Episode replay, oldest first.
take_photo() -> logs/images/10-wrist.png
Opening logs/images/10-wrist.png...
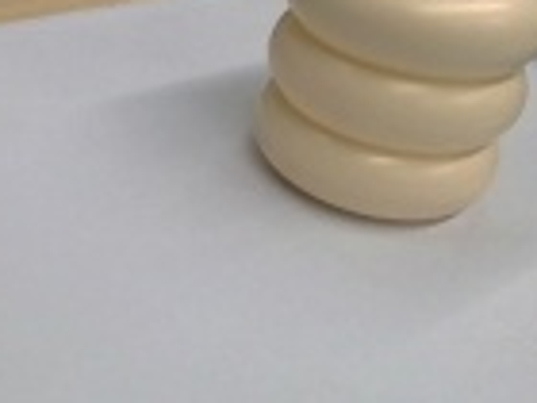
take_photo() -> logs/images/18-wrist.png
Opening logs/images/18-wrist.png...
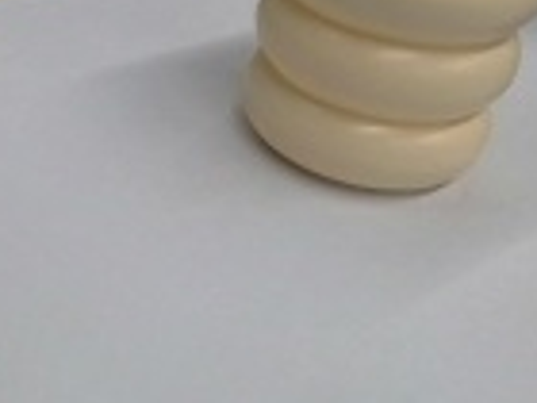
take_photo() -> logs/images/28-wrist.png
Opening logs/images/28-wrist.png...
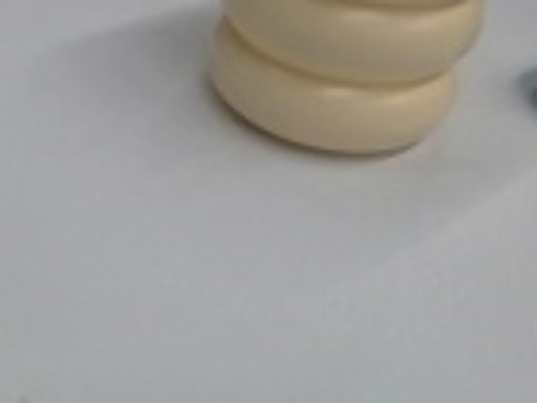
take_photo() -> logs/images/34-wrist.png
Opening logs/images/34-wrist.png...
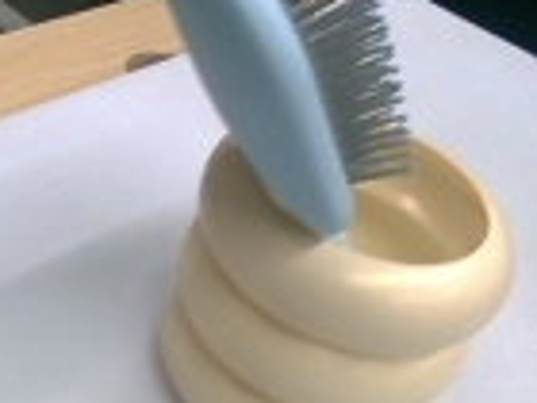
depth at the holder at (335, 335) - 260 millimetres
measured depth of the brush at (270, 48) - 183 millimetres
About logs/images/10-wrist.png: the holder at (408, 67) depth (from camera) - 312 millimetres
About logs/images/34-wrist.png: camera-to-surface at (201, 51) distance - 201 millimetres
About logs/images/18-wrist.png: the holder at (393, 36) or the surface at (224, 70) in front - the holder at (393, 36)
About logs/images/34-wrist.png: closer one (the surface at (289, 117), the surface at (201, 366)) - the surface at (289, 117)
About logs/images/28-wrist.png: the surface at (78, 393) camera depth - 230 millimetres
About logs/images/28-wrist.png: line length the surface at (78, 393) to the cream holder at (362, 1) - 164 millimetres
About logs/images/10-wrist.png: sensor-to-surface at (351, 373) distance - 284 millimetres
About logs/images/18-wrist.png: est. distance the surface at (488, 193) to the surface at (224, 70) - 130 millimetres
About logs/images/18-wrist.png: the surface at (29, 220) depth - 290 millimetres
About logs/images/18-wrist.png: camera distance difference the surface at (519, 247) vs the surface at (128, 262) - 58 millimetres
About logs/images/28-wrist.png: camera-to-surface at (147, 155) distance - 320 millimetres
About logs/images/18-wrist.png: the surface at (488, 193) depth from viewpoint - 370 millimetres
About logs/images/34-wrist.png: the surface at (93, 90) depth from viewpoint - 458 millimetres
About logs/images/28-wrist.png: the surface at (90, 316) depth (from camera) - 252 millimetres
